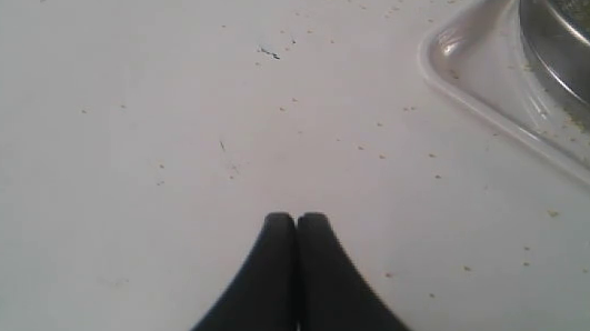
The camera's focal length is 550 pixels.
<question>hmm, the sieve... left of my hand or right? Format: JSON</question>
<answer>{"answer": "right"}</answer>
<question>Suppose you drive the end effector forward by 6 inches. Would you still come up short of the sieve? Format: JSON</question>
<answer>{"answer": true}</answer>
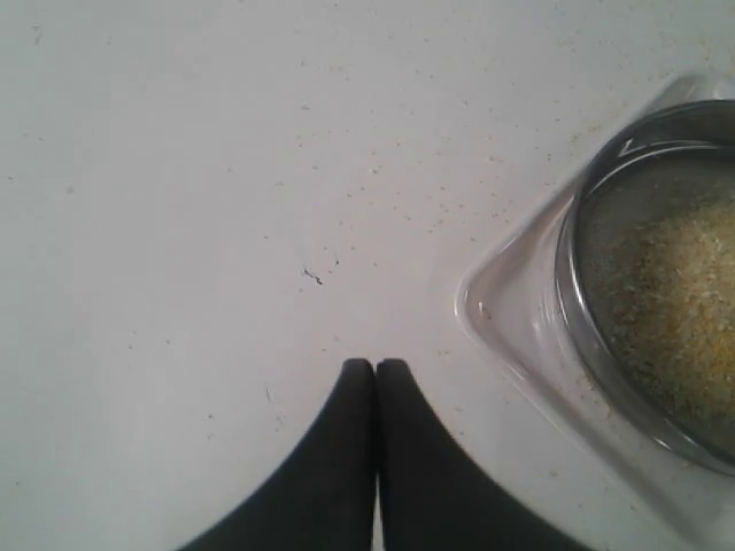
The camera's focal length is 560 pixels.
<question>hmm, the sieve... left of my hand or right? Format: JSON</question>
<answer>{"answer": "right"}</answer>
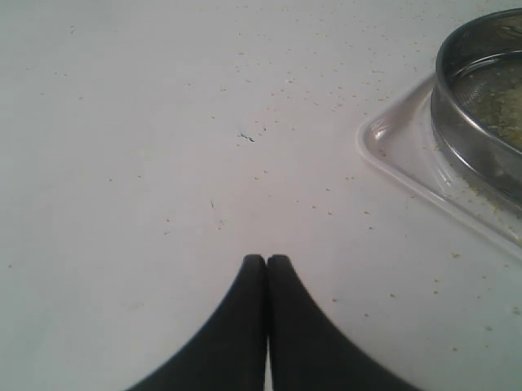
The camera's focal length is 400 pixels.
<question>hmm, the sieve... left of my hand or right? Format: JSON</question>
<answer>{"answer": "right"}</answer>
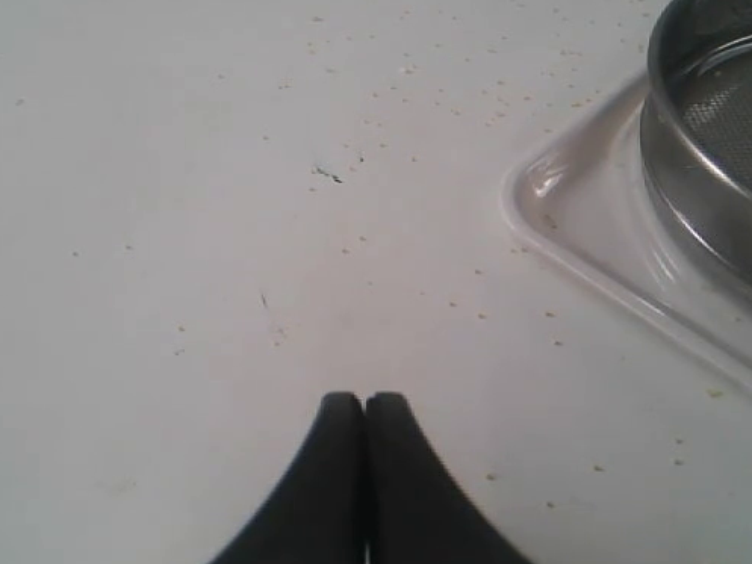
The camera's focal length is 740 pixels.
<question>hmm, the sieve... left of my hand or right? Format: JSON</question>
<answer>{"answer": "right"}</answer>
